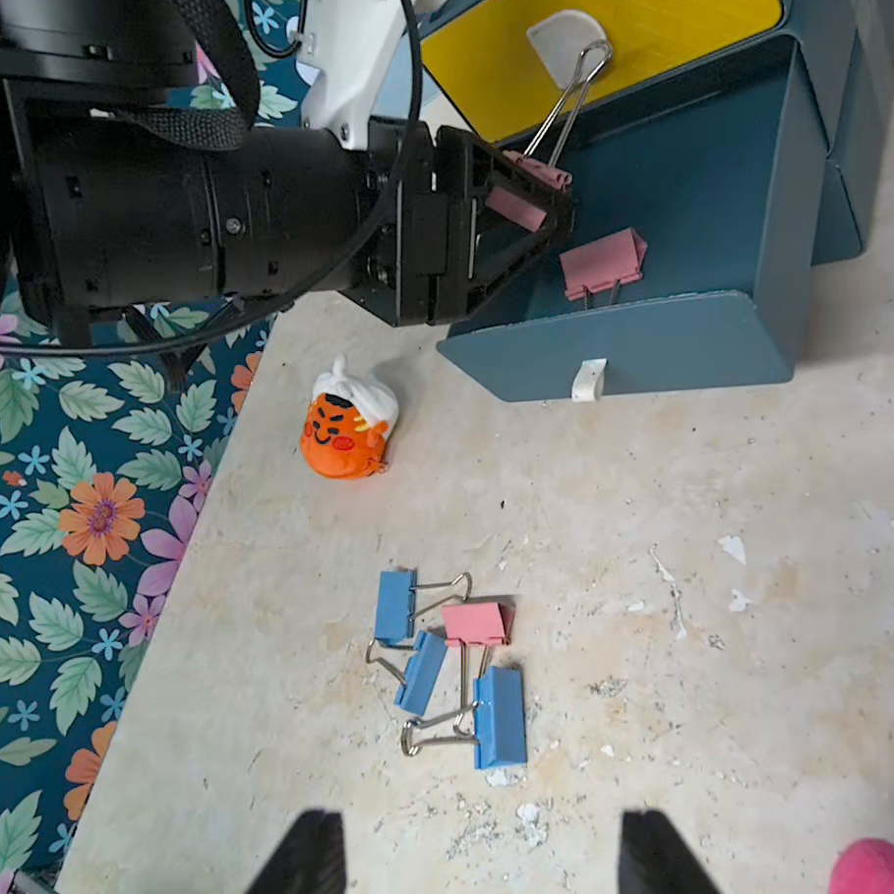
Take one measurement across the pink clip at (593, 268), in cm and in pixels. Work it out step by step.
Real size ≈ 4.5 cm
Opposite edges: (565, 278), (645, 250)
Apparent size = sqrt((645 - 565)^2 + (278 - 250)^2) = 85 px
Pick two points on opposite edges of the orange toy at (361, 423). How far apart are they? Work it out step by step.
Real size ≈ 7.7 cm
Opposite edges: (309, 410), (391, 431)
Apparent size = sqrt((391 - 309)^2 + (431 - 410)^2) = 85 px
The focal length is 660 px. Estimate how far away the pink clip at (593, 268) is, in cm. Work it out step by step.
Distance = focal length * real size / apparent size = 660 * 4.5 / 85 = 34.9 cm
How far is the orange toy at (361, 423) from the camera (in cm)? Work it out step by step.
Distance = focal length * real size / apparent size = 660 * 7.7 / 85 = 59.8 cm
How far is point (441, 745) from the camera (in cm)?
42.4
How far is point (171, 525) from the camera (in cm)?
88.5
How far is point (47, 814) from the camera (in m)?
0.74
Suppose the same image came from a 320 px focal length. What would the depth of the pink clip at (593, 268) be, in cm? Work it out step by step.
Distance = focal length * real size / apparent size = 320 * 4.5 / 85 = 16.9 cm
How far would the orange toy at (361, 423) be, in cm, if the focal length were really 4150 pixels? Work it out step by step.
Distance = focal length * real size / apparent size = 4150 * 7.7 / 85 = 375.9 cm
